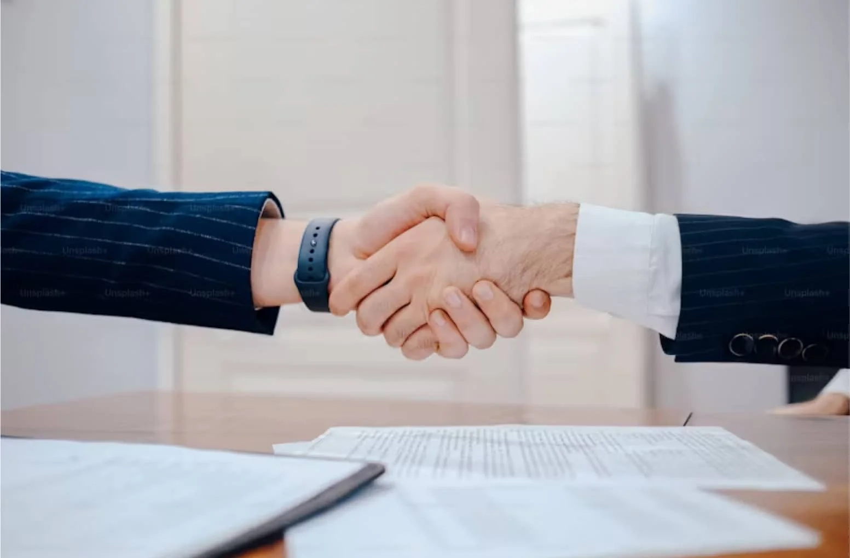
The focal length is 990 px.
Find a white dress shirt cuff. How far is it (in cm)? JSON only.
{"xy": [629, 265], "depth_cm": 57.9}
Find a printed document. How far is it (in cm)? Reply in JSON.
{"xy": [564, 454], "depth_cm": 46.8}
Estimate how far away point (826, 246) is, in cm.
53.5
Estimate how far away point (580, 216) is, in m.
0.59
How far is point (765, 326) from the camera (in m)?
0.54
